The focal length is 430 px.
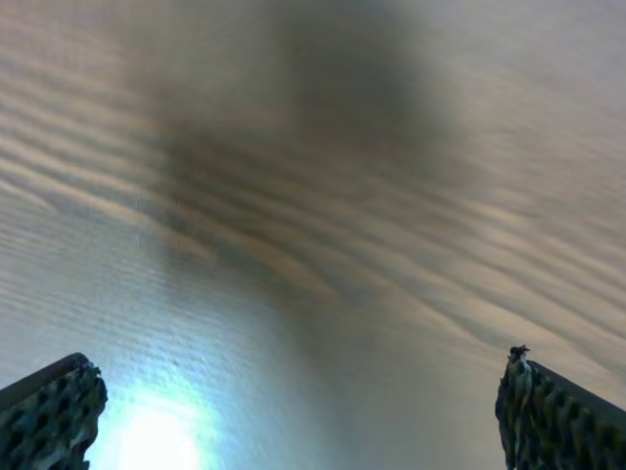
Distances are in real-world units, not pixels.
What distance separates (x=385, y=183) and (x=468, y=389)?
115mm

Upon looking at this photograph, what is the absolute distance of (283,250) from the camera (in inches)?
8.18

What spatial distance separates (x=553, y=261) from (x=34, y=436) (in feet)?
0.794

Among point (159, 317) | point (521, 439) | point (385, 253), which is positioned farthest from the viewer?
point (385, 253)

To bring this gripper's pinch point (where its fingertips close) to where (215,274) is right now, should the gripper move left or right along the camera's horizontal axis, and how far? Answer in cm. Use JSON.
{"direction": "left", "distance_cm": 4.3}

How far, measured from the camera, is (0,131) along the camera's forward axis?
7.43 inches

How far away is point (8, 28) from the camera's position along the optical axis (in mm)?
192

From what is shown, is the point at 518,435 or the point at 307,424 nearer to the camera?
the point at 518,435

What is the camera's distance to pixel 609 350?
0.772 ft

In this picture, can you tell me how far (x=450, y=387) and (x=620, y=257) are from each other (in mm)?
124

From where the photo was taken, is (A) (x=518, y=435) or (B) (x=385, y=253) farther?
(B) (x=385, y=253)

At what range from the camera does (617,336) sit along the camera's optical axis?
0.237 m

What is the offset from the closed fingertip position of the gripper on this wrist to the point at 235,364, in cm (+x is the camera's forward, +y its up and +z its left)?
(10.5, -2.8, 3.4)

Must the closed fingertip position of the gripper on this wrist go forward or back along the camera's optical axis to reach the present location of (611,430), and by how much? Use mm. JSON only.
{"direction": "back", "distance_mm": 28}

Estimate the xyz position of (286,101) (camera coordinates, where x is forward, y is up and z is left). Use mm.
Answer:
(213, 67, 14)

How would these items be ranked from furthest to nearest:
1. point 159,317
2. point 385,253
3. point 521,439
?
point 385,253 → point 159,317 → point 521,439

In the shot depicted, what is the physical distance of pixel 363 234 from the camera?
215 mm

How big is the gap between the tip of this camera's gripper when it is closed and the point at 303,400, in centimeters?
11.9

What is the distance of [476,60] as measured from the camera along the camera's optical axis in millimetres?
233

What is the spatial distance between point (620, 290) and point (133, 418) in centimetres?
26.4

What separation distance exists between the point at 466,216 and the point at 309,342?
0.105 metres

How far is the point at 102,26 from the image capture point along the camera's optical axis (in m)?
0.200

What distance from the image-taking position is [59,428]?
0.083 meters

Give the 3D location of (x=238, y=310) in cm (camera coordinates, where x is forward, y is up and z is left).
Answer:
(20.2, -3.6, 3.6)

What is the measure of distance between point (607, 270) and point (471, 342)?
0.299ft

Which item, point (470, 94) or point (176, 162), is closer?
point (176, 162)

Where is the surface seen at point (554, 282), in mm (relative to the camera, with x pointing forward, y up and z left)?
(232, -26, -132)
